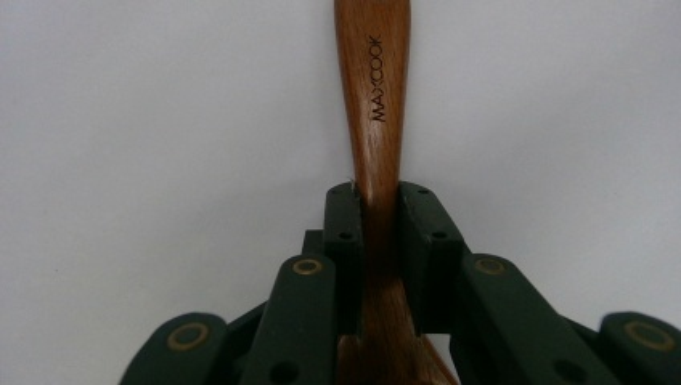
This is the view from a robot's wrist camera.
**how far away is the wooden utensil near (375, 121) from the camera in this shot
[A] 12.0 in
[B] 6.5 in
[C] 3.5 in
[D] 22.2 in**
C

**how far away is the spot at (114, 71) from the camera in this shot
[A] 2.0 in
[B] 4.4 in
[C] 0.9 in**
B

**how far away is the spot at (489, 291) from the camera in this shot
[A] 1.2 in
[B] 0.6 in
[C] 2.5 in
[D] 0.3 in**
C

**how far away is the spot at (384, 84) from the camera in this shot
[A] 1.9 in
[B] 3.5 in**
B

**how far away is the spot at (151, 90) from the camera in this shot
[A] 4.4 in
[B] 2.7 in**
A

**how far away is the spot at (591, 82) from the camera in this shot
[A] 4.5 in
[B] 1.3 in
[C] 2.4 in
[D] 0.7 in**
A

